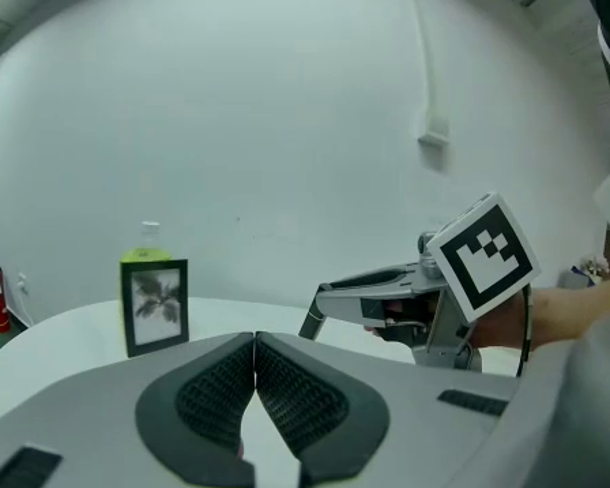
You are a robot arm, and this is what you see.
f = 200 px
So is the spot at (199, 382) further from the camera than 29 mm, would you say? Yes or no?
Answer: yes
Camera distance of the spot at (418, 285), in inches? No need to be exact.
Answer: 7 in
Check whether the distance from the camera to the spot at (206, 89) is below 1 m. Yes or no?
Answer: yes
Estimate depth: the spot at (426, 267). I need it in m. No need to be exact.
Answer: 0.18 m
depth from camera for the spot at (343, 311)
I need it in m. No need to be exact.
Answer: 0.20 m
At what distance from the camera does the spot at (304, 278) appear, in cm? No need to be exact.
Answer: 60 cm
